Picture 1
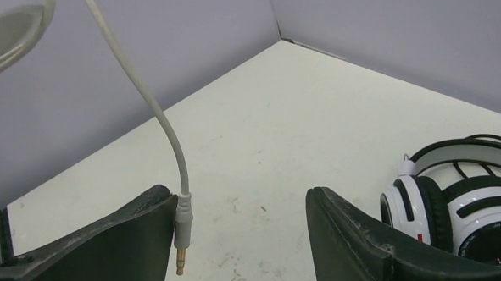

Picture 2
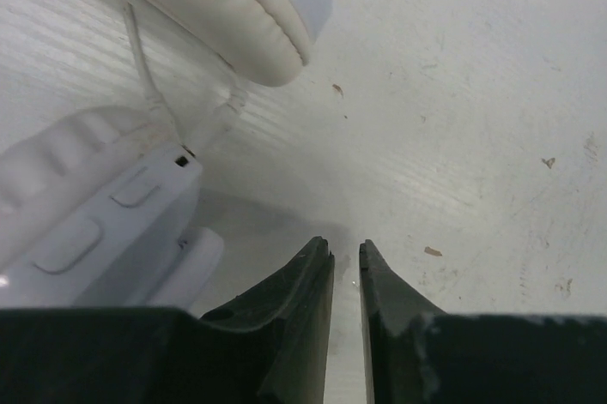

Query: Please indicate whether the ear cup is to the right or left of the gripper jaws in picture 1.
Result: right
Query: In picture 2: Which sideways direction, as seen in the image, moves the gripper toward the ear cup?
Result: left
